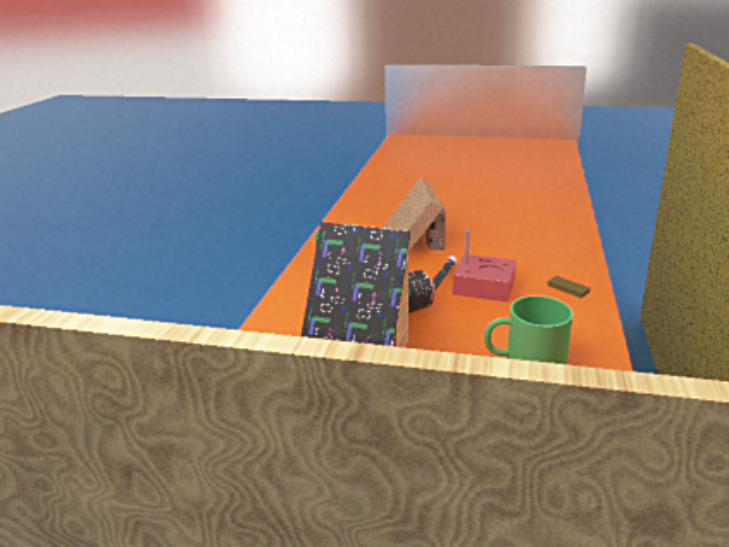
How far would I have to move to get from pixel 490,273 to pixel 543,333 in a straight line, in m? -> 0.271 metres.
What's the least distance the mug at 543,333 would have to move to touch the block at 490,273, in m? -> 0.138 metres.
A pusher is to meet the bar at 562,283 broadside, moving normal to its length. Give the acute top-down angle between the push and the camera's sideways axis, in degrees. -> 42 degrees.
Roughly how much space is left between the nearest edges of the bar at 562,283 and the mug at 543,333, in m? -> 0.182 metres.
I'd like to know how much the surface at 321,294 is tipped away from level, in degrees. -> 55 degrees.
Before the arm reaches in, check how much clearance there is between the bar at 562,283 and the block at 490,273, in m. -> 0.059 metres.
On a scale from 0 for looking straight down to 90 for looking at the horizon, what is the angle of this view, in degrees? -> 63 degrees.
